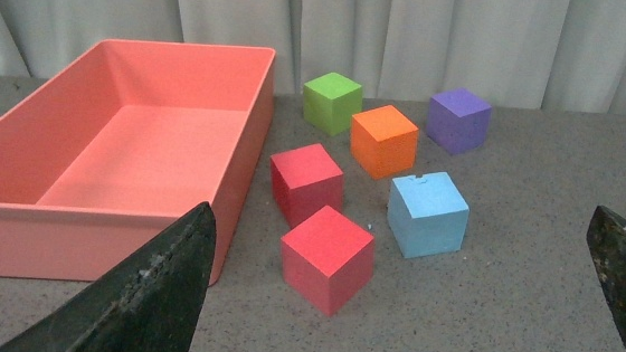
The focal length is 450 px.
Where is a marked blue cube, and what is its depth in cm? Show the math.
Pixel: (428, 212)
Edge pixels: (422, 176), (434, 254)
Apparent size = sqrt((434 - 422)^2 + (254 - 176)^2) = 79 px
Real size ≈ 8.0 cm
Distance from the camera = focal length * real size / apparent size = 450 * 8.0 / 79 = 45.6 cm
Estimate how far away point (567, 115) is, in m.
0.720
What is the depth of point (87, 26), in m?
0.684
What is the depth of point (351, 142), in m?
0.581
